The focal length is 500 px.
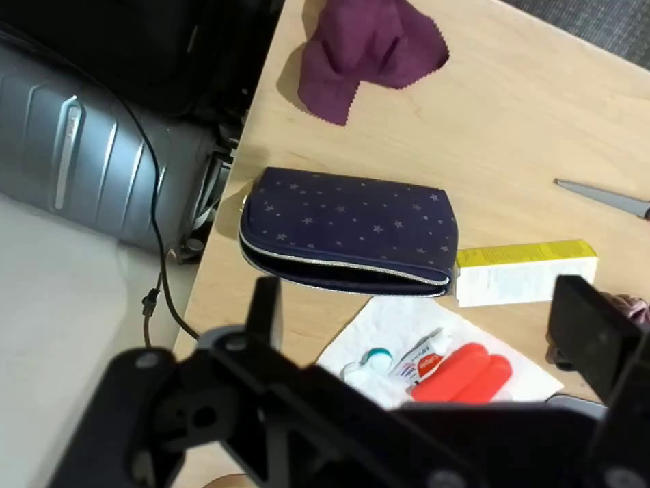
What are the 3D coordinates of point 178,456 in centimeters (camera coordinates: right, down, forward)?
(-3.3, 4.7, 11.2)

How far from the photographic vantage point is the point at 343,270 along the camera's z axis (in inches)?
15.40

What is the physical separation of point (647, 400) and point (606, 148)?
0.43 metres

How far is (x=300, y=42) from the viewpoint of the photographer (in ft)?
1.34

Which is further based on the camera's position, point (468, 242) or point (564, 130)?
point (468, 242)

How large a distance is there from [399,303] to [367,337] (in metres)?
0.06

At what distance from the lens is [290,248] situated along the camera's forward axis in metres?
0.38

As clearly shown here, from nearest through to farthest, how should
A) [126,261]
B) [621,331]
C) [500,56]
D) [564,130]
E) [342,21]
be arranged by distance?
[621,331], [342,21], [500,56], [564,130], [126,261]

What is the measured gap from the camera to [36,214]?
1.20 metres

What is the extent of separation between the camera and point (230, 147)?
1097 millimetres

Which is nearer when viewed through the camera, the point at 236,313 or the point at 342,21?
the point at 342,21

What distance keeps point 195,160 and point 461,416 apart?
1.06 metres

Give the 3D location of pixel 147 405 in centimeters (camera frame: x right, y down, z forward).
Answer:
(-3.3, 3.0, 9.4)

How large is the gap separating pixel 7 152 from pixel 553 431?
48.37 inches

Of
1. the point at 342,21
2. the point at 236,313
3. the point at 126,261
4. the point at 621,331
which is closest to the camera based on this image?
the point at 621,331

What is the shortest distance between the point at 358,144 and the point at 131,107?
730 mm

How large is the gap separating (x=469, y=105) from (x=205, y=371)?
1.259 ft

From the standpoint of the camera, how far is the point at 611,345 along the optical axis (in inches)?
5.04

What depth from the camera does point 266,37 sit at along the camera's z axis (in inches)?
39.36

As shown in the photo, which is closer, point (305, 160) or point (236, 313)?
point (305, 160)

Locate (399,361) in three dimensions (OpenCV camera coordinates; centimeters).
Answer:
(8.9, 14.0, 59.8)

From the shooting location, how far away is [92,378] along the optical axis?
3.023ft

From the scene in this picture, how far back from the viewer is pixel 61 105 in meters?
1.01
